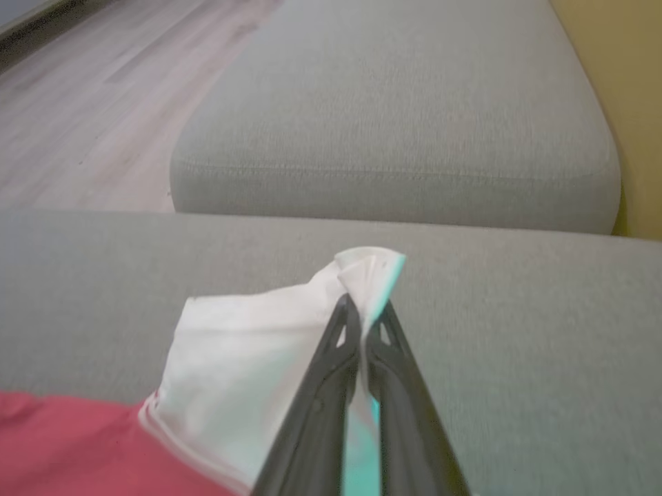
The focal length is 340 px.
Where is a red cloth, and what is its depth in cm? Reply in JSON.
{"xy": [7, 443], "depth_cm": 15.9}
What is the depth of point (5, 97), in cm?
141.4
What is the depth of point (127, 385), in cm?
19.3
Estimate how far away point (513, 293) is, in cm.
22.1
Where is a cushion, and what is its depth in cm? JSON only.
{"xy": [403, 111], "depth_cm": 38.5}
